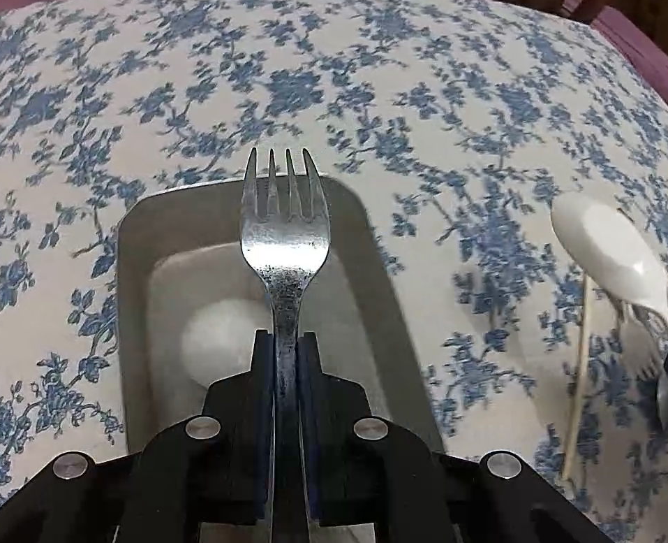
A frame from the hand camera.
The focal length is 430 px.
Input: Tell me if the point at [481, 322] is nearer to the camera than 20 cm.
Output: No.
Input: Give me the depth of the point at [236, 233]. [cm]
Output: Roughly 24.3 cm.
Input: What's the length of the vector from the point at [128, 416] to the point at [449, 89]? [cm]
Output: Roughly 37.8 cm.
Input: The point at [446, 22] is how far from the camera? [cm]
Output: Roughly 46.3 cm.
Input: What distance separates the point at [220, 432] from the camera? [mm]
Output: Roughly 80 mm.
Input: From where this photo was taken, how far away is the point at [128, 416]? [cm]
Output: Roughly 14.8 cm.
